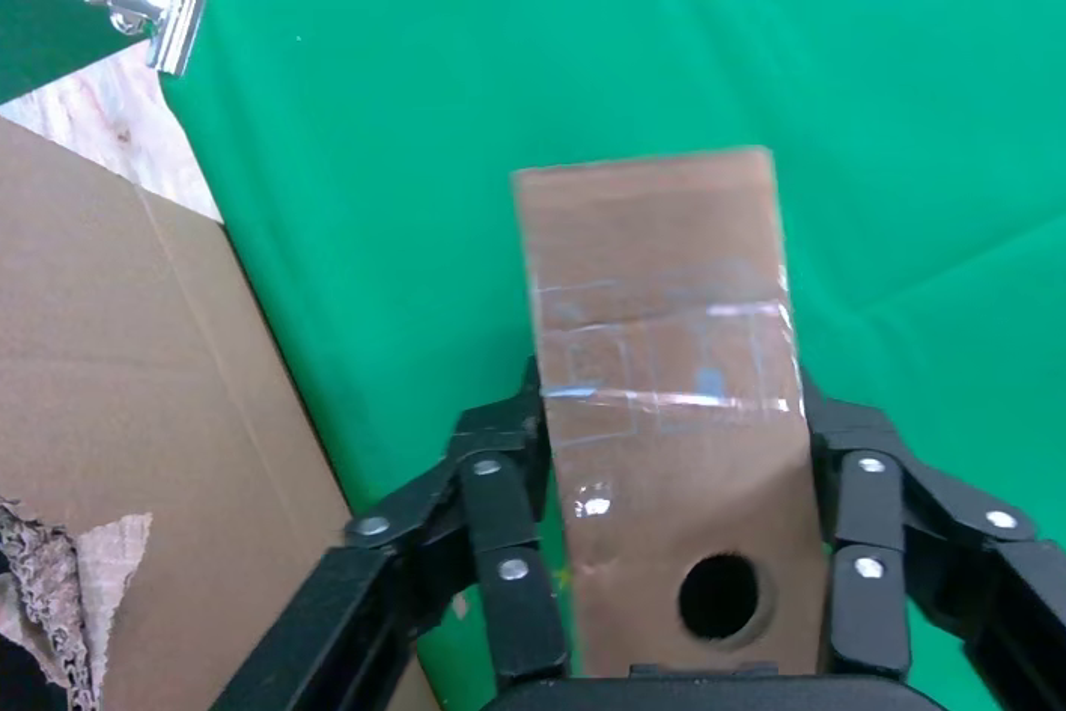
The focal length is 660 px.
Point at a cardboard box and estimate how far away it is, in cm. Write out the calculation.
Location: (660, 292)
Opposite edges: (552, 437), (799, 404)
Apparent size = sqrt((799 - 552)^2 + (437 - 404)^2) = 249 px
Physical size ≈ 5.1 cm
Distance = focal length * physical size / apparent size = 660 * 5.1 / 249 = 13.5 cm
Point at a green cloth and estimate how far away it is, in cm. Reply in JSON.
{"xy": [1014, 142], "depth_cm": 38.5}
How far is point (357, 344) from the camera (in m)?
0.35
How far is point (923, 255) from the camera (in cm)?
38.2
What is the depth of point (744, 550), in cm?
13.3
